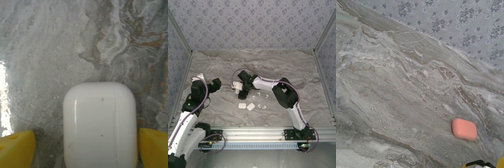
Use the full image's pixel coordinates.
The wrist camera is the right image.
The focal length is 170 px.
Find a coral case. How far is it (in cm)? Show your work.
Position in the image: (464, 128)
Edges: (451, 126), (477, 132)
Apparent size = √((477 - 451)² + (132 - 126)²) = 27 px
Physical size ≈ 5.9 cm
Depth = focal length × physical size / apparent size = 170 × 5.9 / 27 = 37.1 cm
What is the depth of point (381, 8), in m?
0.53
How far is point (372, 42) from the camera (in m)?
0.42
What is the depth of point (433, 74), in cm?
45.0
